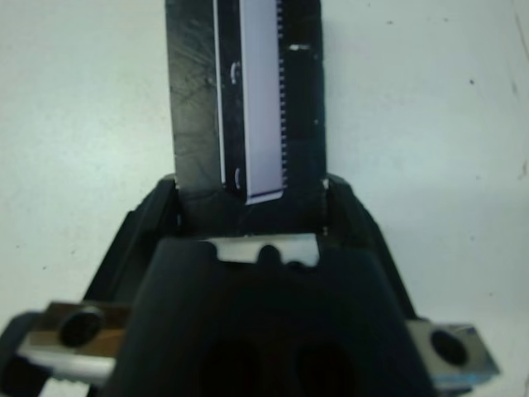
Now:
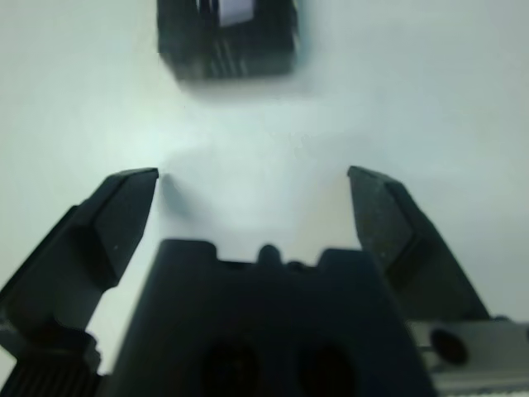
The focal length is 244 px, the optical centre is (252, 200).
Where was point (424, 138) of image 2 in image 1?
[420, 275]
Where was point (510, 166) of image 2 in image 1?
[485, 287]
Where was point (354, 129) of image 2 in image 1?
hidden
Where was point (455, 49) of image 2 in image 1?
[443, 192]
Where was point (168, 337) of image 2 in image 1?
on the gripper
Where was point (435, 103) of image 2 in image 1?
[428, 243]
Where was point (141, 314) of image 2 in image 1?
on the gripper
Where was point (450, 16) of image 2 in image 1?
[440, 162]
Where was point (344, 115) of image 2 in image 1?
hidden
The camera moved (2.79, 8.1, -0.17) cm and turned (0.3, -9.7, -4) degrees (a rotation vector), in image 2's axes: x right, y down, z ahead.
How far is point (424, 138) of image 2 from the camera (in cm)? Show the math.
Same point in image 1: (420, 275)
Lens distortion: small
Without the rotation = (420, 275) rotated by (-0.3, 9.7, 4) degrees = (483, 302)
Parallax in y = 302 − 138 = 164 px
Pixels from centre = 302 − 200 = 102 px
Depth = (focal length × move down − pixels from centre × move ahead) / parallax = (244 × 8.1 − 102 × (-0.17)) / 164 = (1976.4 − (-17.34)) / 164 = 1993.74 / 164 = 12.2 cm
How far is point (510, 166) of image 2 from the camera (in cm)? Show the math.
Same point in image 1: (485, 287)
Lens distortion: too large to triangulate
Estimated depth ≈ 11.9 cm
